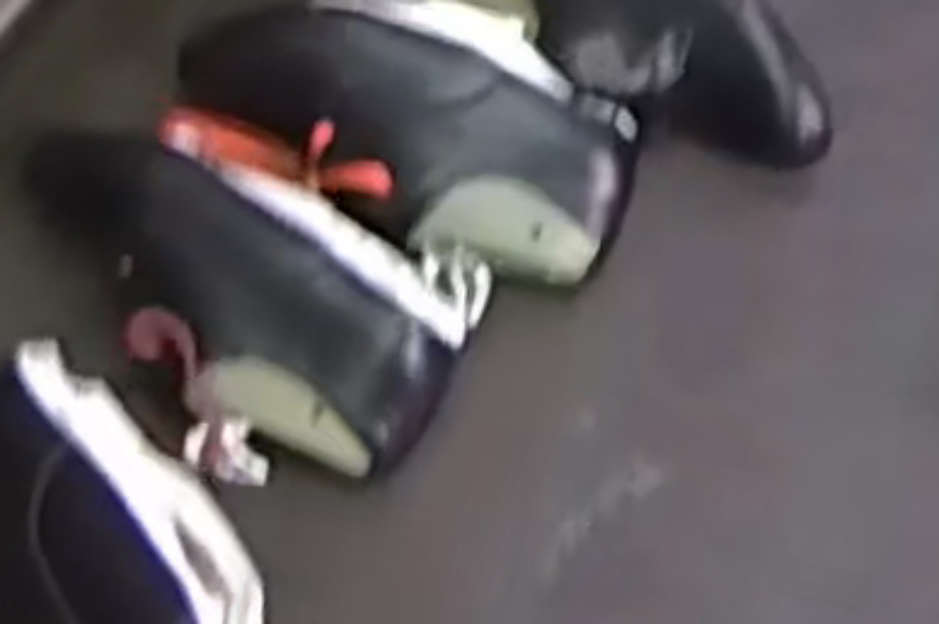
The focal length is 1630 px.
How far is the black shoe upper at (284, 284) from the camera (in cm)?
79.7
